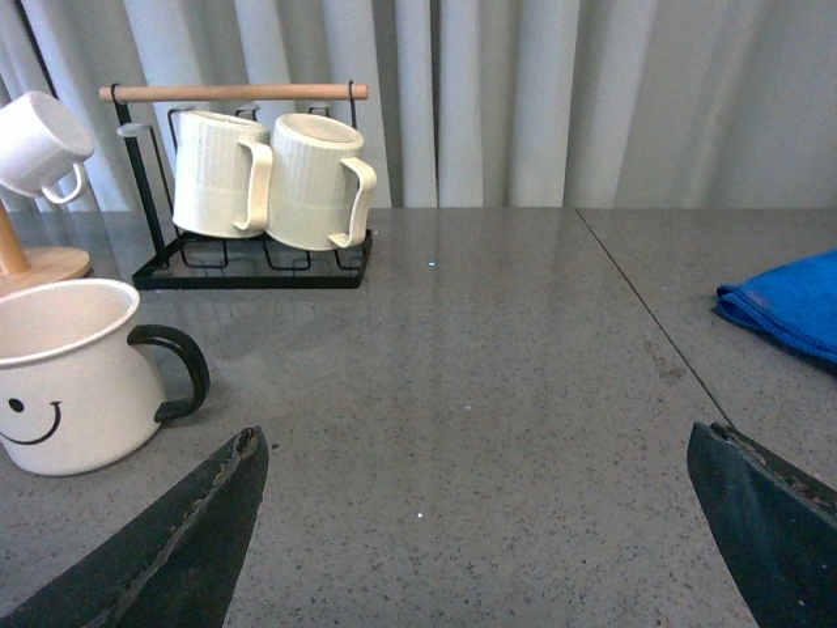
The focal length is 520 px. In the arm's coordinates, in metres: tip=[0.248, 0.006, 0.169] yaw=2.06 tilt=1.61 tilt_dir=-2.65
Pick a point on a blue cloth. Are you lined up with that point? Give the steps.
Blue cloth: at (791, 305)
Going straight down, the gripper lands: below the picture
Offset right in the picture ≈ 0.290 m
Offset up in the picture ≈ 0.303 m
Picture right, in the arm's axes = (cos(yaw), sin(yaw)) = (cos(2.06), sin(2.06)) = (-0.470, 0.883)
Picture up, in the arm's axes = (-sin(yaw), cos(yaw)) = (-0.883, -0.470)
Move = offset right * picture right + offset up * picture up = 0.290 * (-0.470, 0.883) + 0.303 * (-0.883, -0.470) = (-0.404, 0.114) m
Goal = tip + move = (0.248, 0.006) + (-0.404, 0.114) = (-0.156, 0.120) m
Distance to move = sqrt((-0.404)^2 + 0.114^2) = 0.420 m
Lined up (within 0.02 m)? 0.420 >= 0.02, so no
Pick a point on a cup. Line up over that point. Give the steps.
Cup: at (72, 373)
Going straight down, the gripper lands: below the picture
Offset right in the picture ≈ -0.191 m
Offset up in the picture ≈ 0.145 m
Picture right, in the arm's axes = (cos(yaw), sin(yaw)) = (cos(2.06), sin(2.06)) = (-0.470, 0.883)
Picture up, in the arm's axes = (-sin(yaw), cos(yaw)) = (-0.883, -0.470)
Move = offset right * picture right + offset up * picture up = -0.191 * (-0.470, 0.883) + 0.145 * (-0.883, -0.470) = (-0.038, -0.237) m
Goal = tip + move = (0.248, 0.006) + (-0.038, -0.237) = (0.210, -0.231) m
Distance to move = sqrt((-0.038)^2 + (-0.237)^2) = 0.240 m
Lined up before moving (within 0.02 m)? 0.240 >= 0.02, so no
